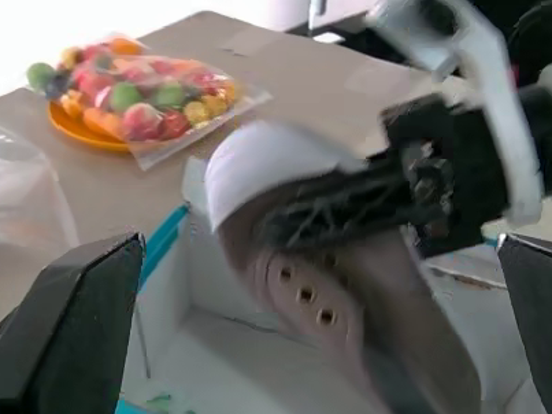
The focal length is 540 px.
**How much farther into the scene does the surface at column 2, row 218 lie than the surface at column 438, row 159 in meters?**
0.161 m

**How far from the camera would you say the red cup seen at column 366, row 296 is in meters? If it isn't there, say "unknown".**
unknown

